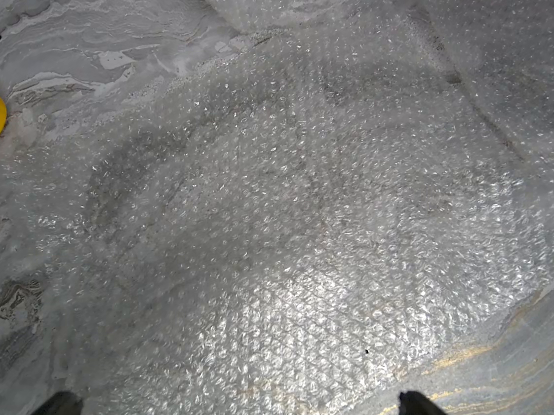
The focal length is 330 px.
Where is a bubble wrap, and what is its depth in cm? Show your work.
Location: (289, 225)
Edges: (68, 358), (468, 105)
Apparent span = sqrt((468 - 68)^2 + (358 - 105)^2) = 473 px
Physical span: about 41.5 cm
Depth = focal length * physical span / apparent span = 330 * 41.5 / 473 = 29.0 cm
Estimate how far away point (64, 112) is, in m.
0.323
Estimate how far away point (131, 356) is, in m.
0.270
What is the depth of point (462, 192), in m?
0.293
